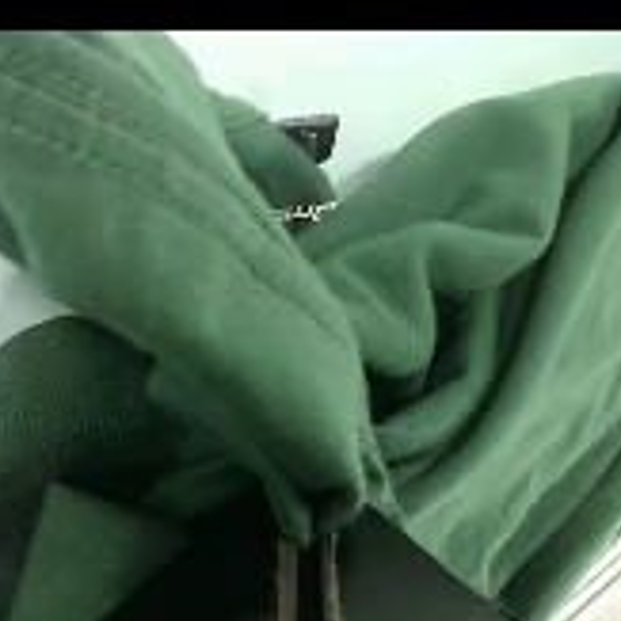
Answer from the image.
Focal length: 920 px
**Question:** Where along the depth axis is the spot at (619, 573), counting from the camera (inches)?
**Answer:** 18.4

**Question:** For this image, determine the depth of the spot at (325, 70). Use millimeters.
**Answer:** 204

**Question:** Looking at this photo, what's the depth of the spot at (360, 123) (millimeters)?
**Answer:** 217

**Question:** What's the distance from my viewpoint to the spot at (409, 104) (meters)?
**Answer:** 0.226

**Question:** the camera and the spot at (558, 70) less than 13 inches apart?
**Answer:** Yes.

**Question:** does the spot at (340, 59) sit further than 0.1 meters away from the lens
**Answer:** Yes.

